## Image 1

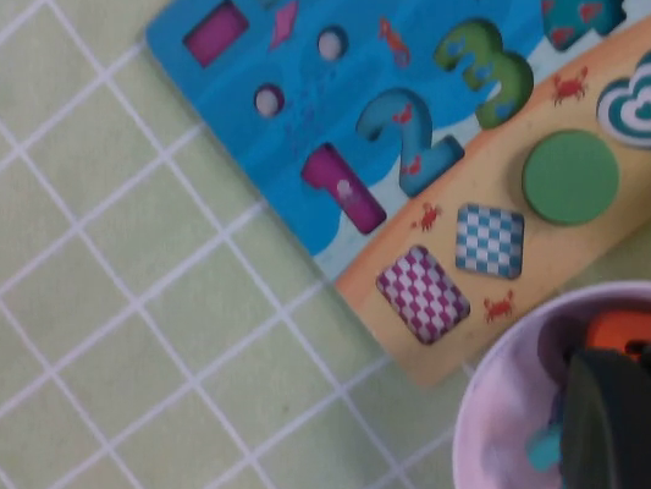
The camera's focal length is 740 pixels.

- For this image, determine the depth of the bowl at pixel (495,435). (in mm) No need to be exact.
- About 282 millimetres
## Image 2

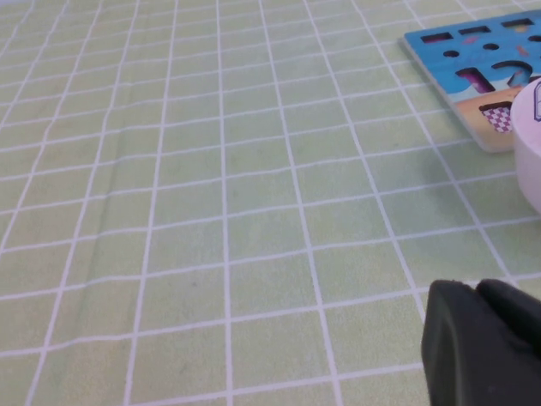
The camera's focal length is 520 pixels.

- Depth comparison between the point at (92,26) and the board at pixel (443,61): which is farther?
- The point at (92,26)
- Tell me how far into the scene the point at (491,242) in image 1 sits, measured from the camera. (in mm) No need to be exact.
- About 292 millimetres
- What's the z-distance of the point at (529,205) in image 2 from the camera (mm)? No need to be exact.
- About 305 millimetres
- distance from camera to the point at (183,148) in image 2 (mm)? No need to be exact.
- About 400 millimetres
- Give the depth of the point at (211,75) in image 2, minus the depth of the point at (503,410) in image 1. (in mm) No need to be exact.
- 203 millimetres
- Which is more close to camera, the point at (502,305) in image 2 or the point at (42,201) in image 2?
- The point at (502,305) in image 2
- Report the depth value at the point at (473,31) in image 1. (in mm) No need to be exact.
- About 292 millimetres
